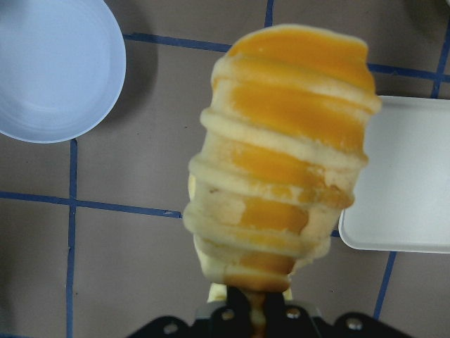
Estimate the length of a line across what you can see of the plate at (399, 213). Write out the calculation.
Real size ≈ 22.7 cm
Opposite edges: (394, 96), (394, 250)
Apparent size = 250 - 96 = 154 px
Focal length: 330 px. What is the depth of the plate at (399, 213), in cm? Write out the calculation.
Depth = focal length · real size / apparent size = 330 · 22.7 / 154 = 48.6 cm
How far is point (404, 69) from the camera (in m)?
0.438
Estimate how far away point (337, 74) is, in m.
0.108
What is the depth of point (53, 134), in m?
0.443
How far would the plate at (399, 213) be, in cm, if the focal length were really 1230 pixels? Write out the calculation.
Depth = focal length · real size / apparent size = 1230 · 22.7 / 154 = 181.3 cm
